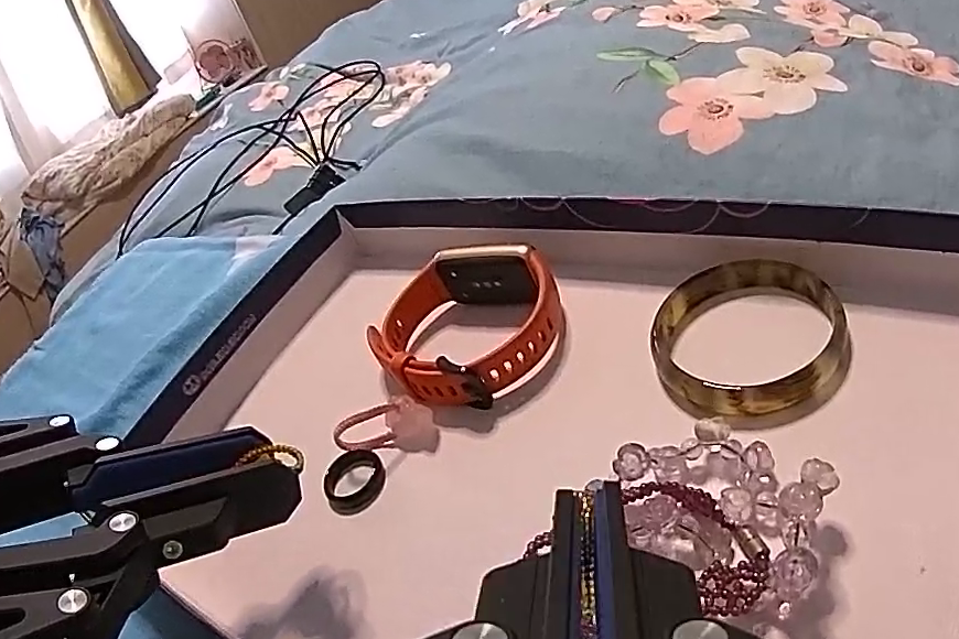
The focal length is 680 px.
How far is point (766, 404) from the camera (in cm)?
18.7
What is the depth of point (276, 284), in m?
0.285
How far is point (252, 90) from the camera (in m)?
1.048
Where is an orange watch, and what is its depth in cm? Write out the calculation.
Pixel: (463, 273)
Endpoints: (406, 391), (541, 256)
Size in pixels = sqrt((541 - 406)**2 + (391 - 256)**2) = 191 px
True size ~ 6.6 cm
Distance from the camera = focal length * true size / size in pixels = 680 * 6.6 / 191 = 23.5 cm
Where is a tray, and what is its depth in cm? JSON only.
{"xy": [947, 433], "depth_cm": 16.6}
